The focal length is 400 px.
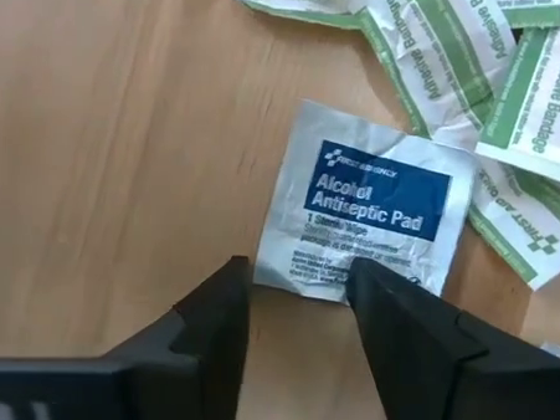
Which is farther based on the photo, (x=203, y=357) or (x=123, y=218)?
(x=123, y=218)

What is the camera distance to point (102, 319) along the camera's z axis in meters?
0.09

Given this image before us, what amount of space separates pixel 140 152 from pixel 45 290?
0.119 feet

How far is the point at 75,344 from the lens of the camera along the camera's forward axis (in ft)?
0.28

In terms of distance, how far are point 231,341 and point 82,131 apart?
0.175 feet

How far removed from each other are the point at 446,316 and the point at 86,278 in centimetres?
7.4

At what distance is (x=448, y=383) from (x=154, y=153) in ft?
0.23

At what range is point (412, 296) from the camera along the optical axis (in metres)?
0.08

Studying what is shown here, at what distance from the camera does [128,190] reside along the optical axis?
3.43 inches

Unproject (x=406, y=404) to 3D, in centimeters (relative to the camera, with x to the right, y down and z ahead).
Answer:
(2.4, 3.7, 7.7)

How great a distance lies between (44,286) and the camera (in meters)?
0.09

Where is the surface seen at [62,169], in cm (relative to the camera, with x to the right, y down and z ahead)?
(-4.6, -0.9, 8.4)

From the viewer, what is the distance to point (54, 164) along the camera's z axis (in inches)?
3.29

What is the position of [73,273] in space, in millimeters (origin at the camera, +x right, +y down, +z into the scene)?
(-45, 14, 86)

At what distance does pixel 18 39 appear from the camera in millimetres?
81

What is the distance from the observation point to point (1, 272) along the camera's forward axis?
3.32 inches

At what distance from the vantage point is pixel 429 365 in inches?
2.71

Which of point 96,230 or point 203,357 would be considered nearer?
point 203,357

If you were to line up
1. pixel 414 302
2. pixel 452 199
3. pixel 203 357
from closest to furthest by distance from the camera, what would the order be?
pixel 203 357
pixel 414 302
pixel 452 199

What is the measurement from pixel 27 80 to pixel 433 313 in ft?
0.31

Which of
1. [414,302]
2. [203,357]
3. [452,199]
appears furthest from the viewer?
[452,199]
